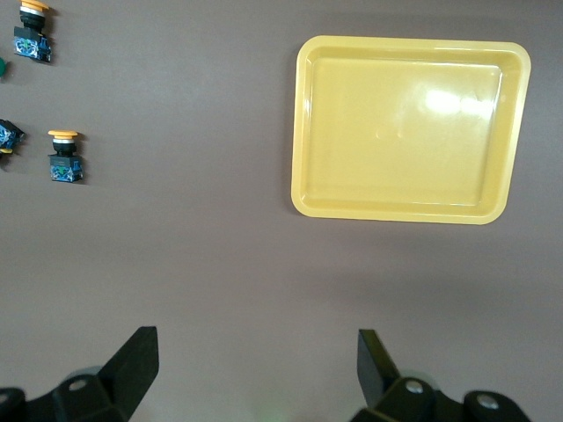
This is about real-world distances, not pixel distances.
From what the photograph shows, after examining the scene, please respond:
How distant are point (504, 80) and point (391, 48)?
0.593ft

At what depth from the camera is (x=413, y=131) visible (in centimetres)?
52.9

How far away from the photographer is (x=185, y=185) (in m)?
0.560

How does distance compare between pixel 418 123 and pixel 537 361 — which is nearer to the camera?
pixel 418 123

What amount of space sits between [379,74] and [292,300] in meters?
0.395

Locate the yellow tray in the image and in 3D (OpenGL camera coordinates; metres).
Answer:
[409,127], at (0.196, 0.132, -0.528)

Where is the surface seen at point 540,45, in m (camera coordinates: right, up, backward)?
(0.378, 0.246, -0.497)

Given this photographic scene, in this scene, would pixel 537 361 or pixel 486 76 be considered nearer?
pixel 486 76

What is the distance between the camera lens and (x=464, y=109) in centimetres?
52.0

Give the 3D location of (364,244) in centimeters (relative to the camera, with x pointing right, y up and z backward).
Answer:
(13.5, -5.4, -57.0)

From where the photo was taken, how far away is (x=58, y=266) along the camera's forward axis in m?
0.599

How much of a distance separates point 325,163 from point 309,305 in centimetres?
24.8

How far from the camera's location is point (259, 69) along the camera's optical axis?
0.518m

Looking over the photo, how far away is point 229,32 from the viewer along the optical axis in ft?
1.666

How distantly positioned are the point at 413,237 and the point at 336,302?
0.563ft

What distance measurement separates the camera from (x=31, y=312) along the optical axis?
0.620 metres

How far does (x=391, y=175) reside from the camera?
0.545 metres
